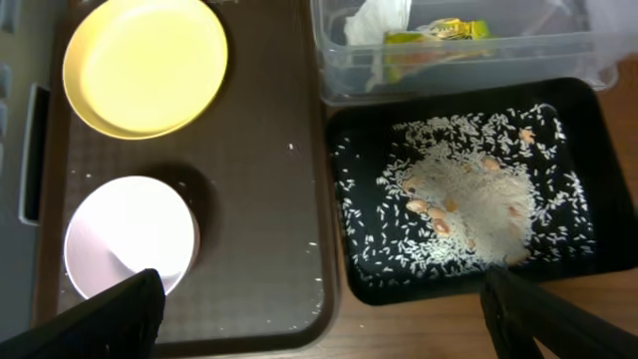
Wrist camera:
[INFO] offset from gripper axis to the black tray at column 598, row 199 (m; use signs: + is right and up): (0.282, -0.082)
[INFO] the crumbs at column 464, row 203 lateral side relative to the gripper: right
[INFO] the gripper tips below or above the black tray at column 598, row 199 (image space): below
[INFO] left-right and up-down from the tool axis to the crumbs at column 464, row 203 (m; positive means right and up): (0.151, -0.092)
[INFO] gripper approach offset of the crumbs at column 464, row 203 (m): 0.222
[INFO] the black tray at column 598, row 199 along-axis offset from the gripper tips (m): 0.214
